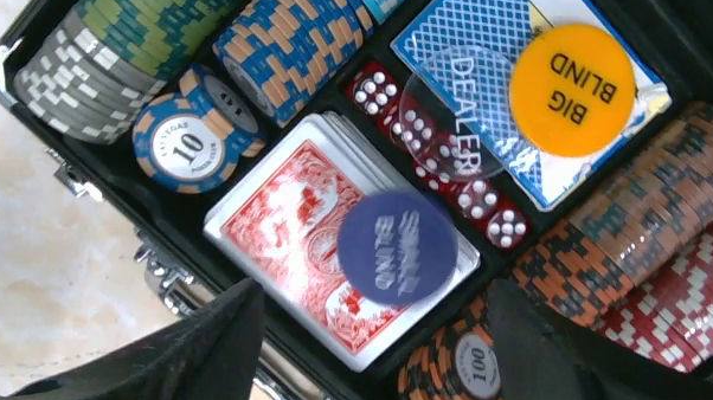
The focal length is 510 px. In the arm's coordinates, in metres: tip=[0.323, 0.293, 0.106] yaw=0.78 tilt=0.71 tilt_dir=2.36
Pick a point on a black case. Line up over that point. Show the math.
Black case: pixel (687, 12)
Going straight down, the gripper lands at: (383, 247)
Error right in the image: about 0.106 m
Error up in the image: about 0.087 m
Image right, in the arm's axes = (cos(yaw), sin(yaw)) = (cos(0.78), sin(0.78)) = (0.711, 0.703)
Image up, in the arm's axes = (-sin(yaw), cos(yaw)) = (-0.703, 0.711)
Move = error right * image right + error up * image up = 0.106 * (0.711, 0.703) + 0.087 * (-0.703, 0.711) = (0.014, 0.136) m
Goal = tip + move = (0.323, 0.293) + (0.014, 0.136) = (0.337, 0.429) m
Length of the move = sqrt(0.014^2 + 0.136^2) = 0.137 m
Already lined up (within 0.02 m)? 0.137 >= 0.02, so no
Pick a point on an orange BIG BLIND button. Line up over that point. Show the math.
Orange BIG BLIND button: pixel (572, 90)
Going straight down, the gripper lands at: (383, 247)
Error right in the image: about 0.069 m
Error up in the image: about 0.061 m
Image right, in the arm's axes = (cos(yaw), sin(yaw)) = (cos(0.78), sin(0.78)) = (0.711, 0.703)
Image up, in the arm's axes = (-sin(yaw), cos(yaw)) = (-0.703, 0.711)
Move = error right * image right + error up * image up = 0.069 * (0.711, 0.703) + 0.061 * (-0.703, 0.711) = (0.006, 0.092) m
Goal = tip + move = (0.323, 0.293) + (0.006, 0.092) = (0.329, 0.385) m
Length of the move = sqrt(0.006^2 + 0.092^2) = 0.092 m
Already lined up (within 0.02 m)? 0.092 >= 0.02, so no
